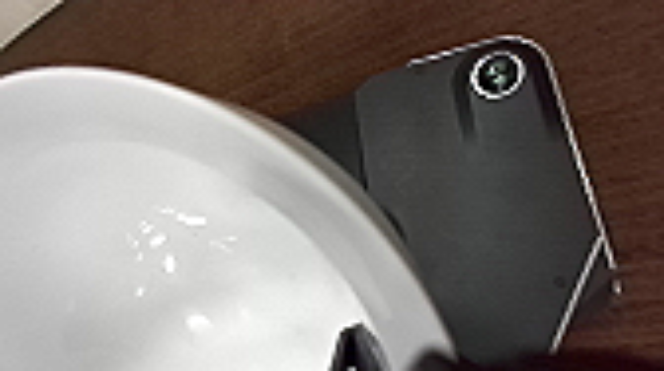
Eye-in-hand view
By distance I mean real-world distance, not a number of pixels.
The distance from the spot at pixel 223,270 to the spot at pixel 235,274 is 6 millimetres.
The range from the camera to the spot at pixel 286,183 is 119 millimetres.
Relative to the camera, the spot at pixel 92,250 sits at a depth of 155 millimetres.
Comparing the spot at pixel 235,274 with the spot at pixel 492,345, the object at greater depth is the spot at pixel 492,345.
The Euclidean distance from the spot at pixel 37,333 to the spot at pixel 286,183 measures 130 millimetres.
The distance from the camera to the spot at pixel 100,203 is 152 millimetres.
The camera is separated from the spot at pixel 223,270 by 157 millimetres.
